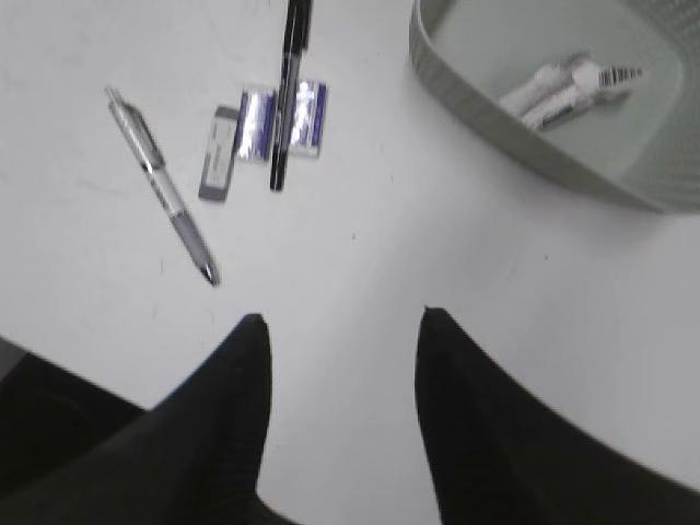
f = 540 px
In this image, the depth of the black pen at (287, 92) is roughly 13.4 inches.
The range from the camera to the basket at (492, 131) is 12.9 inches.
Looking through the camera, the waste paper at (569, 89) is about 13.4 inches away.
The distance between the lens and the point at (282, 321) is 14.3 inches.
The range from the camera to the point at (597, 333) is 14.9 inches.
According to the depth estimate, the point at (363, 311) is 14.4 inches from the camera.
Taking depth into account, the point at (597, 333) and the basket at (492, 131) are 6.5 inches apart.
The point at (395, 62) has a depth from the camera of 13.9 inches.
